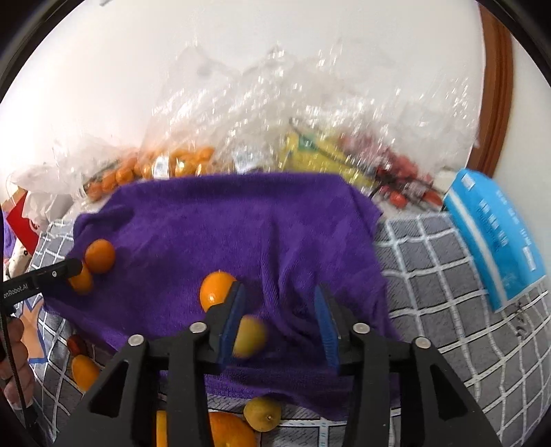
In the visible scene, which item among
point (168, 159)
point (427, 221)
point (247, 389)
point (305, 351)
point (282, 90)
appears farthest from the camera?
point (168, 159)

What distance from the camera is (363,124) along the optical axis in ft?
0.70

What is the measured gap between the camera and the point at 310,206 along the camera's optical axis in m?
0.22

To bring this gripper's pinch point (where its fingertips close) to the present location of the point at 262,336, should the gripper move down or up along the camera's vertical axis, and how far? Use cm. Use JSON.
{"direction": "down", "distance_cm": 3.0}

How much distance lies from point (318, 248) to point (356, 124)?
0.16m

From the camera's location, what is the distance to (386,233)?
0.663 feet

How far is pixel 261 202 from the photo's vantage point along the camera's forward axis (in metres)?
0.24

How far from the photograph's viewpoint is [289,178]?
0.23 m

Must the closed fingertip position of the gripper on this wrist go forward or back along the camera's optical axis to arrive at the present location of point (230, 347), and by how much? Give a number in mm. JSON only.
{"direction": "back", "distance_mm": 57}

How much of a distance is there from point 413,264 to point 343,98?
0.19 m

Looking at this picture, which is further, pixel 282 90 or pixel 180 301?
pixel 282 90

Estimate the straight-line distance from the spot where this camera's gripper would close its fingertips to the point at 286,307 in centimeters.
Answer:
2.8

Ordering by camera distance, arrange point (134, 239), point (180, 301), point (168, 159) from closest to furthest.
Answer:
point (180, 301)
point (134, 239)
point (168, 159)

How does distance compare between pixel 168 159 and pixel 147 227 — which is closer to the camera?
pixel 147 227

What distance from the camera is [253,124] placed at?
266 mm

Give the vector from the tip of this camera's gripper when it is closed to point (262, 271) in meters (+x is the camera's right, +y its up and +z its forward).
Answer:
(-0.015, 0.005, 0.048)

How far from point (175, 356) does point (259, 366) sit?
3.37 inches

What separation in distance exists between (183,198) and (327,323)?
9.52 inches

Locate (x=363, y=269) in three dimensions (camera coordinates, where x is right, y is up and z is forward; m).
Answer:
(0.057, -0.024, 0.135)

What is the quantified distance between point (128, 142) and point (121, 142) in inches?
1.09

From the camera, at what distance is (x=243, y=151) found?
266mm

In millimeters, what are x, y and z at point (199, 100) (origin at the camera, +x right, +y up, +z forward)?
(-127, 213, 272)

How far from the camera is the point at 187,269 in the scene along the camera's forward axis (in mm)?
187

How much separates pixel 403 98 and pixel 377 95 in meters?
0.05

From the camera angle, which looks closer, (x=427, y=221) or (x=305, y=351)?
(x=305, y=351)

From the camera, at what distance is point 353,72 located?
0.26 metres

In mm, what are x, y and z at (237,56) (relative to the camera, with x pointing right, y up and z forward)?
(-69, 292, 253)
